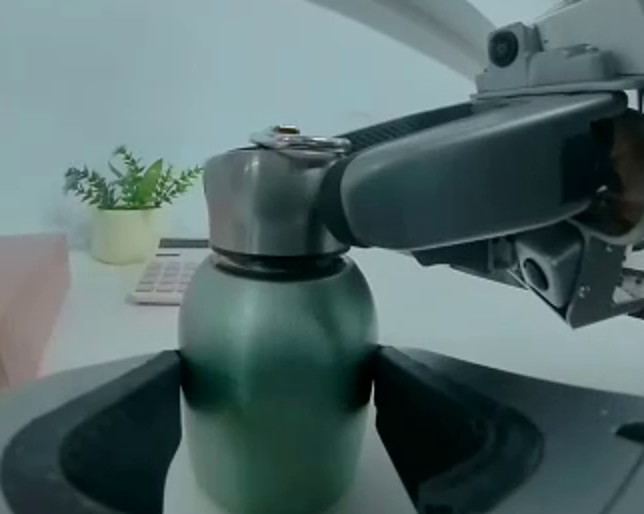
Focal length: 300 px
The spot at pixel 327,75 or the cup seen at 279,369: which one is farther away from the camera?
the spot at pixel 327,75
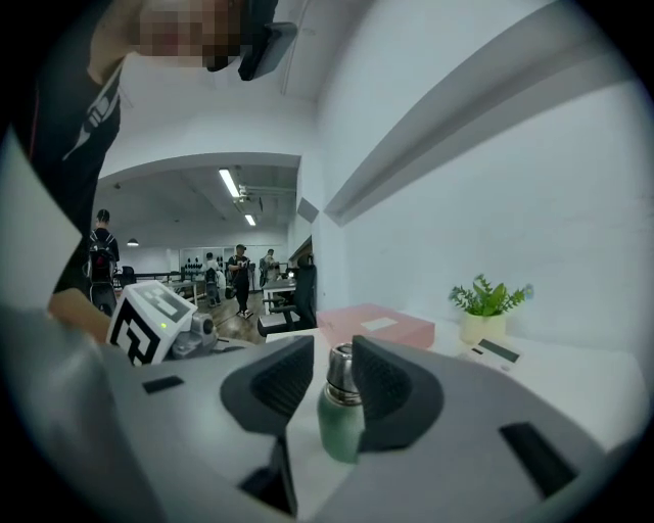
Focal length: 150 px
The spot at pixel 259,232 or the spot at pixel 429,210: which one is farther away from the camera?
the spot at pixel 259,232
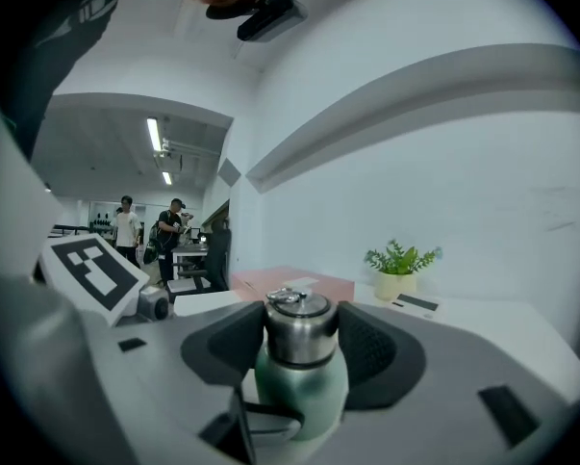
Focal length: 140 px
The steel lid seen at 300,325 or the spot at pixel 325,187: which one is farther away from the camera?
the spot at pixel 325,187
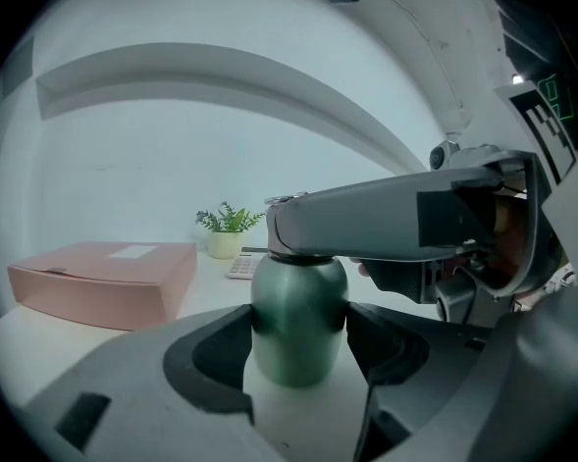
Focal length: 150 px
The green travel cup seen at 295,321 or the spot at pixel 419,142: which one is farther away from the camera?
the spot at pixel 419,142
